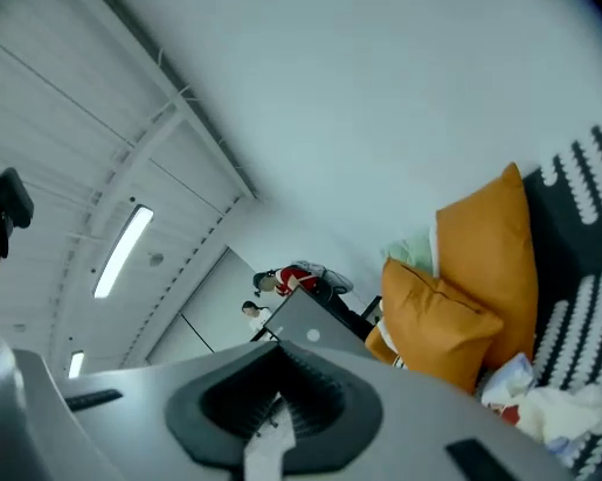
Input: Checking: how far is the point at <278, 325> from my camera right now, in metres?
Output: roughly 0.963 metres
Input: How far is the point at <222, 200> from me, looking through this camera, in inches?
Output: roughly 94.4 inches
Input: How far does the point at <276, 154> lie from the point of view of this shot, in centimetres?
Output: roughly 127.9 centimetres
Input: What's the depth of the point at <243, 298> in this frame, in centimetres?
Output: roughly 253.5 centimetres
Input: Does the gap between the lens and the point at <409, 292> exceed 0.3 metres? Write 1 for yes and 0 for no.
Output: 1
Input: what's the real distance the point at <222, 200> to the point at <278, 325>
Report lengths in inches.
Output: roughly 82.0 inches
